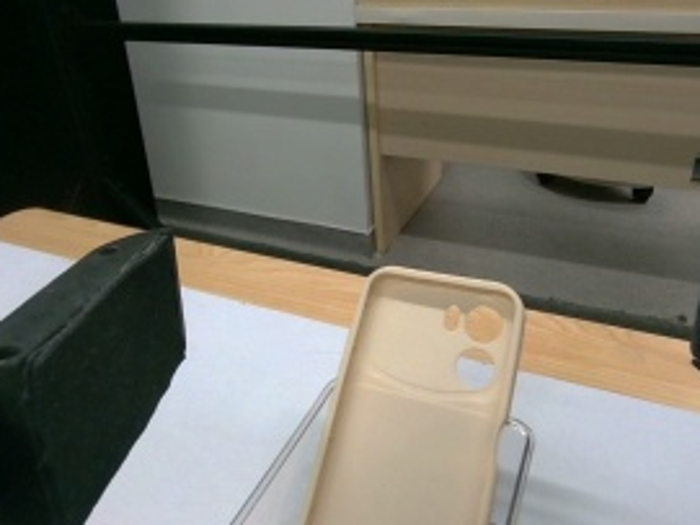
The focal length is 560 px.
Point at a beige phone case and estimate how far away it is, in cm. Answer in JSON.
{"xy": [422, 394], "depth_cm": 26.1}
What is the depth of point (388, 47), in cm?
107.2
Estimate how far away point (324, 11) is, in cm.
139.0
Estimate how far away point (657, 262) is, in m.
1.603
